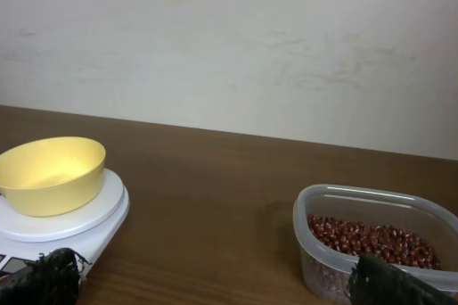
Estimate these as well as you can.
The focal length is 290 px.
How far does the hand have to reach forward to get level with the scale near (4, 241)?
Around 160mm to go.

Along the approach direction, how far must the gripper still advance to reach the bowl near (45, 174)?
256mm more.

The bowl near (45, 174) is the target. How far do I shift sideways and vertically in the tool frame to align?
To center the bowl near (45, 174) on the tool axis, the gripper moves 224mm to the left and 99mm down.

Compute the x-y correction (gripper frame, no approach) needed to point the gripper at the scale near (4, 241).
The gripper should go 222mm to the left and 127mm down.

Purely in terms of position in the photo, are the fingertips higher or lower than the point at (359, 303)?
The fingertips are higher in the photo.

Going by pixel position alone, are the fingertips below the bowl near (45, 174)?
Yes.

